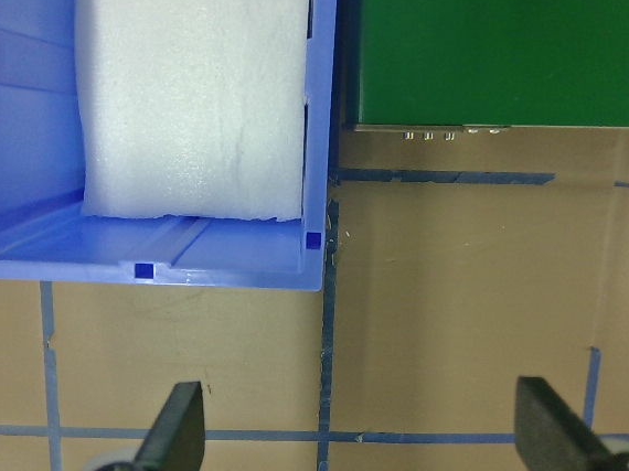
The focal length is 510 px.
Input: Say whether I should move up or down, in my camera's view, to point at the foam seen at (191, 29).
Output: up
Input: Relative to the hand, does the foam seen at (191, 29) fall on the left or right?
Output: left
Input: What is the distance between the camera and the foam seen at (191, 29)?
Output: 37.1 centimetres
